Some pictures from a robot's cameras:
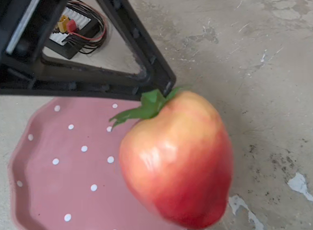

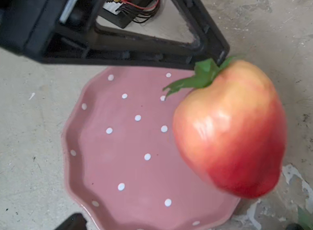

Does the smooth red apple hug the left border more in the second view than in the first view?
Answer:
No.
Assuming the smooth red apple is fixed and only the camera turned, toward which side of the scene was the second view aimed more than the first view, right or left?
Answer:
Left.
